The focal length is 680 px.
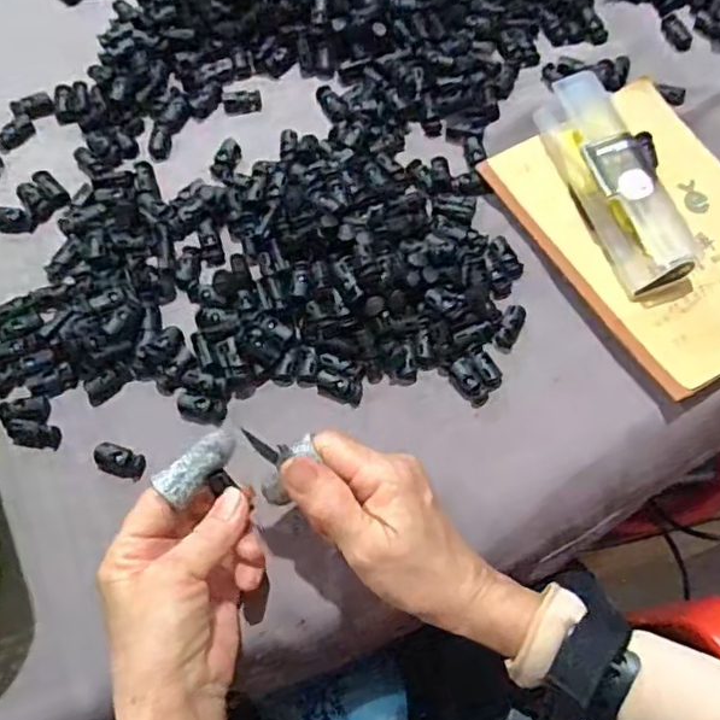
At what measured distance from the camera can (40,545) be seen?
1.277 feet

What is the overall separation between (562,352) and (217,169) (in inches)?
10.59

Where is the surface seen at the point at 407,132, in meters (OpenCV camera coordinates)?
(0.036, -0.160, 0.510)

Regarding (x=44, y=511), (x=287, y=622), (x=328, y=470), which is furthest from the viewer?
(x=44, y=511)

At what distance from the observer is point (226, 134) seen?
52.0cm

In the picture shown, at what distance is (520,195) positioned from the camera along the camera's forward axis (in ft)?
1.550

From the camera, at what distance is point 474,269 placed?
0.442 meters

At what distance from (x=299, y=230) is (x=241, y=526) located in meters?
0.201

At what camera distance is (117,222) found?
472 mm

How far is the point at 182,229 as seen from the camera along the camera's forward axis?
478 mm

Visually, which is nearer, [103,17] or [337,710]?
[337,710]

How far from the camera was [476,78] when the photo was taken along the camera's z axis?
0.511 meters

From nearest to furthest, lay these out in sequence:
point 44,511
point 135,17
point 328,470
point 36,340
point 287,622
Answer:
point 328,470 < point 287,622 < point 44,511 < point 36,340 < point 135,17

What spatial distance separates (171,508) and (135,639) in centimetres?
6.6

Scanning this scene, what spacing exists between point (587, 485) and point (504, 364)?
0.090m

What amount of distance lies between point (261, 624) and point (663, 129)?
415 mm

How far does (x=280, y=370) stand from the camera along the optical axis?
42.4 cm

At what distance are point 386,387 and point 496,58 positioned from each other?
28.3cm

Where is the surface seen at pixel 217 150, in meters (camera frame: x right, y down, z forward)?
(-0.097, -0.143, 0.509)

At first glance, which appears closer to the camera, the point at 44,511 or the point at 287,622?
the point at 287,622

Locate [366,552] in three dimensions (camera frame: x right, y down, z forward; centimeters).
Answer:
(0.4, 9.1, 31.2)

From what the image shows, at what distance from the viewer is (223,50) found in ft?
1.785

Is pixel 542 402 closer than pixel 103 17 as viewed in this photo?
Yes
